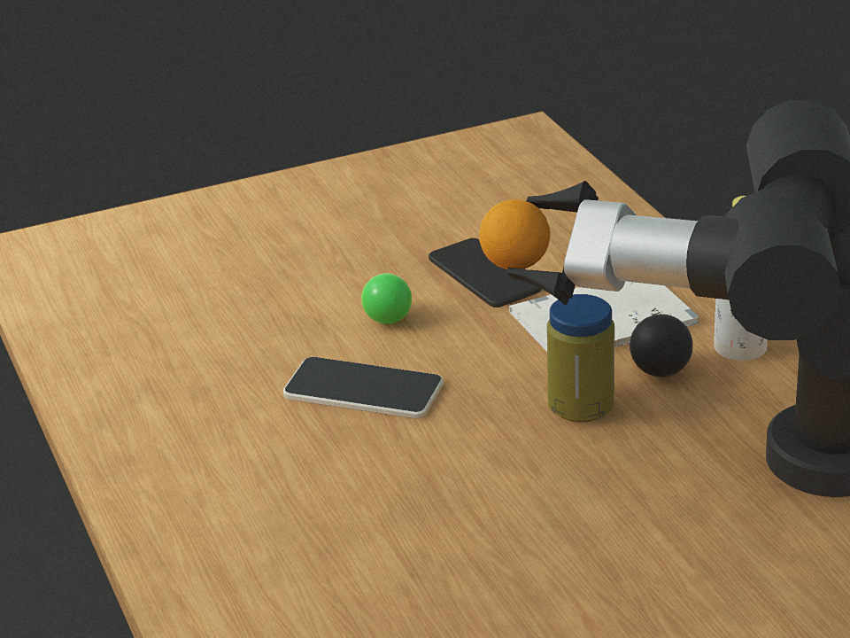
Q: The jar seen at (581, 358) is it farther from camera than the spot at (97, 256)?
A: nope
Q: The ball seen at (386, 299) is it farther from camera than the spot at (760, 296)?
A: yep
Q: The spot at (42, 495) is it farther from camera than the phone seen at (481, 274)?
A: yep
